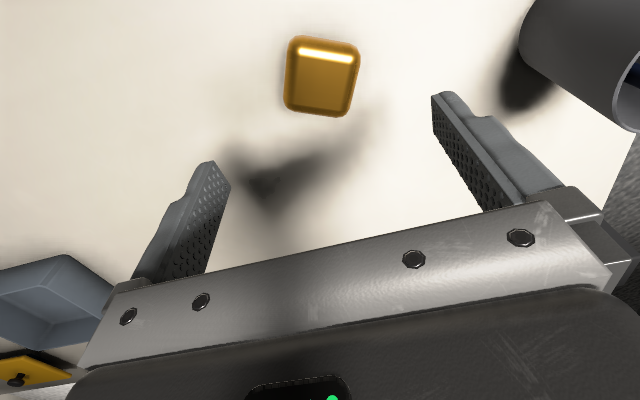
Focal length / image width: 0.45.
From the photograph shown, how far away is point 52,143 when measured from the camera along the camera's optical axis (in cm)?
25.8

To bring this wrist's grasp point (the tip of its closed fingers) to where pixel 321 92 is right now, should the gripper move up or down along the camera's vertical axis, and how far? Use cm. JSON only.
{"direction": "up", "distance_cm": 4.8}

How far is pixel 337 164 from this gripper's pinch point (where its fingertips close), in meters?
0.129

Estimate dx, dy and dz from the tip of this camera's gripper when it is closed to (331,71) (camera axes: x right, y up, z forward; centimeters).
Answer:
(0.8, 5.9, 4.8)

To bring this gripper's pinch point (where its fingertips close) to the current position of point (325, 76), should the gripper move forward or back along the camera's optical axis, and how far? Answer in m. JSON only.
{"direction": "forward", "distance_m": 0.050}

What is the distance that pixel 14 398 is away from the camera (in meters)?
2.891

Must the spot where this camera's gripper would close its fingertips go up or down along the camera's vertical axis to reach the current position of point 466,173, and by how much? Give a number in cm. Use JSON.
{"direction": "down", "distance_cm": 1.8}

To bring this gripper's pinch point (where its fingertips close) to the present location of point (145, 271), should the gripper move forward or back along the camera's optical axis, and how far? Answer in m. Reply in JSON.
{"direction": "back", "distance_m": 0.047}

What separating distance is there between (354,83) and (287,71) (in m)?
0.047

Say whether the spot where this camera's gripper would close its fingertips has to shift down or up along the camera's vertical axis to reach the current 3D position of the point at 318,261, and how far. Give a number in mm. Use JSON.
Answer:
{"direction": "down", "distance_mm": 42}

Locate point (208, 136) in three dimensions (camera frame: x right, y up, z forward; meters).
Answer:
(-0.097, 0.055, 0.257)

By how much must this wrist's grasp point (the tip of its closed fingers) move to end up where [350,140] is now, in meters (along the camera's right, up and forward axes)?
(0.027, 0.025, 0.111)

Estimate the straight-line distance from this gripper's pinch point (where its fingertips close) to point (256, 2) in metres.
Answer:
0.117

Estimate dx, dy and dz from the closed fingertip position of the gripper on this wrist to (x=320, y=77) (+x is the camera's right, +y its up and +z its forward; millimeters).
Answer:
(0, 56, 50)

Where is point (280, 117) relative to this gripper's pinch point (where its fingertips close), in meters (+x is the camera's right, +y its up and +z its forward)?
(-0.033, 0.041, 0.095)

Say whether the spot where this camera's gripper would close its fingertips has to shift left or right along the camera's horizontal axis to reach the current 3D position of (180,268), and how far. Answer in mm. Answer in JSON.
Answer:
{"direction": "left", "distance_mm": 52}

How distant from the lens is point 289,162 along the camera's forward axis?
27.7 centimetres

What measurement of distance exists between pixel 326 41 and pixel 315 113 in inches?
1.91

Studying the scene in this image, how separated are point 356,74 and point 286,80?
4.9 centimetres

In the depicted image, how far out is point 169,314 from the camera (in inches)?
2.80
